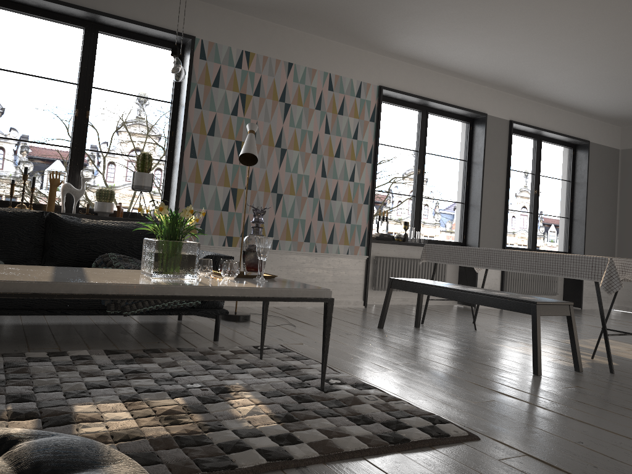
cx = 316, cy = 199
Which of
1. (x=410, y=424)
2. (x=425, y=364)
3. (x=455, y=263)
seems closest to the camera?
(x=410, y=424)

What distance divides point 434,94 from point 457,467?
18.6ft

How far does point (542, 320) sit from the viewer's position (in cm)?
647

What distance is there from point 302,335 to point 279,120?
2517 mm

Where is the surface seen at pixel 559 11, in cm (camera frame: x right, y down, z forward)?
(223, -172, 500)

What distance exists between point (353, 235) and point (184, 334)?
9.32 feet

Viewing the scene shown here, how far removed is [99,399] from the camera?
88.4 inches

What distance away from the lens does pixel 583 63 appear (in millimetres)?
6289

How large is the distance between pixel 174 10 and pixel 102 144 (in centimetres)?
3131

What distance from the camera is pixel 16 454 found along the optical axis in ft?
3.02

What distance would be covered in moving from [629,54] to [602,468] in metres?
5.22

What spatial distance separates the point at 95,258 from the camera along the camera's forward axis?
3.79 metres

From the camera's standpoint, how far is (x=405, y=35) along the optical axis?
587 centimetres

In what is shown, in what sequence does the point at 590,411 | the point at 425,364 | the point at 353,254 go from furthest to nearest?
the point at 353,254, the point at 425,364, the point at 590,411

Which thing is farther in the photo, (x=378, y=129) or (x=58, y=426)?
(x=378, y=129)

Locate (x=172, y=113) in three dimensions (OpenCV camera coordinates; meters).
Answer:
(-1.43, -0.86, 5.45)

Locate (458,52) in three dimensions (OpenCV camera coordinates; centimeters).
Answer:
(163, -169, 624)

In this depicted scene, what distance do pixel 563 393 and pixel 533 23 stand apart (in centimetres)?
367

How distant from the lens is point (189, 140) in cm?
533

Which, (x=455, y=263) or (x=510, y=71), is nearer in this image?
(x=455, y=263)

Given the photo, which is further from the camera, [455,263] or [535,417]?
[455,263]

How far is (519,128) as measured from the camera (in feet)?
26.0

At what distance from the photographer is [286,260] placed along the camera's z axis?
584 cm
